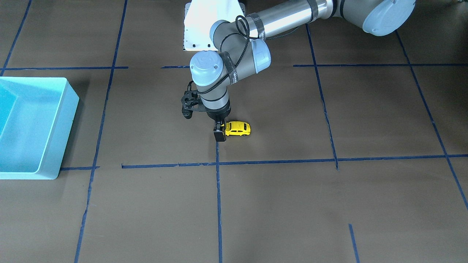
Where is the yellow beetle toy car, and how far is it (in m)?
(233, 128), 0.852 m
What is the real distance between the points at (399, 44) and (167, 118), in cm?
101.7
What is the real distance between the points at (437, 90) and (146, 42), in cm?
118.2
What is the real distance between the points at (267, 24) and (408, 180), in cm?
68.6
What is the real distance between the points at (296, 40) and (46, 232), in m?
1.106
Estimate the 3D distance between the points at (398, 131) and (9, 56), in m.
1.484
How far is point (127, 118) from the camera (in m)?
0.885
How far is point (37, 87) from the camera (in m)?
0.865
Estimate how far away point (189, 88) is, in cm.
74.5
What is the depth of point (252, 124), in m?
0.893
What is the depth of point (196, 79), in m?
0.588
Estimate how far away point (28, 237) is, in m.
0.722
